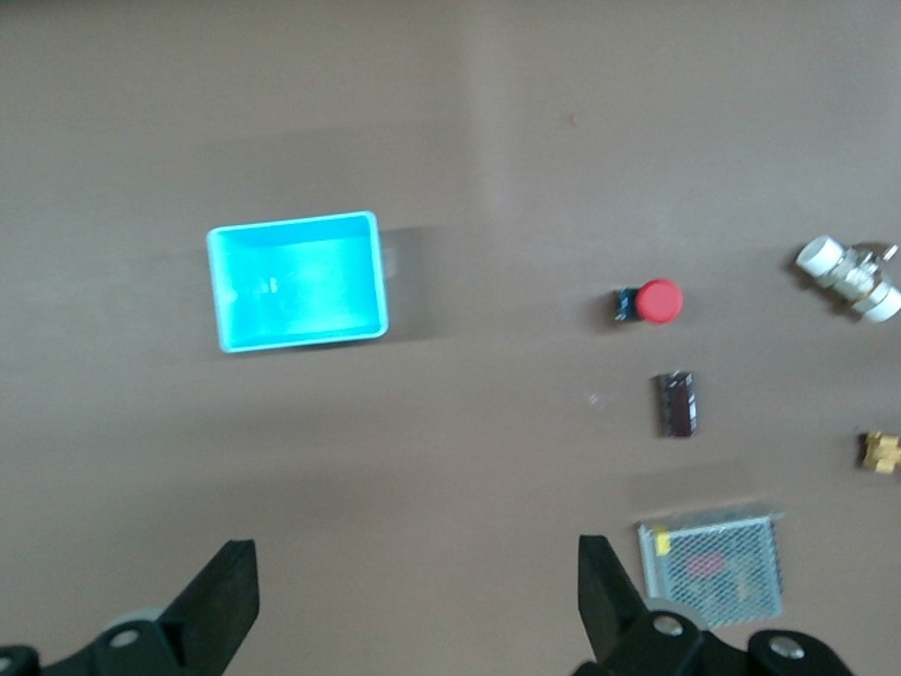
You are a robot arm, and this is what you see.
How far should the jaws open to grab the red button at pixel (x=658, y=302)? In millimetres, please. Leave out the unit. 39
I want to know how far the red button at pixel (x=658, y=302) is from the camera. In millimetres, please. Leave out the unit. 464
